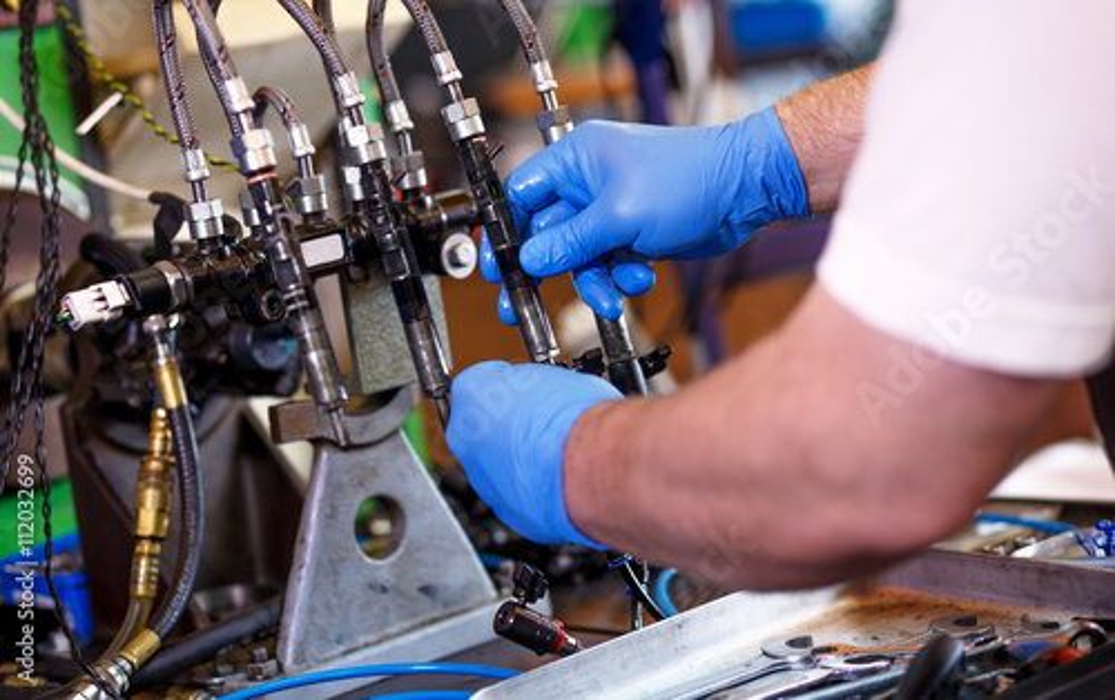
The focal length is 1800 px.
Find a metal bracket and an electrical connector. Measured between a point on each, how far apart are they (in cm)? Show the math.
Metal bracket: pixel (391, 582), depth ≈ 115.5 cm
Electrical connector: pixel (94, 304), depth ≈ 101.3 cm
Gap in the image plane ≈ 23.3 cm
Depth gap = 115.5 - 101.3 = 14.2 cm
Total distance = sqrt(gap in the image plane^2 + depth gap^2) = sqrt(23.3^2 + 14.2^2) = 27.3 cm
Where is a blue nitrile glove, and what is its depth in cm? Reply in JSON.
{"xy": [654, 192], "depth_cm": 110.9}
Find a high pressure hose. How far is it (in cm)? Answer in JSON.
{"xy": [186, 471], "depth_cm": 111.5}
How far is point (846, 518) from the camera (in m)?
0.804
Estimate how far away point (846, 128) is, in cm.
118.2
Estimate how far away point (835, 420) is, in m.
0.791
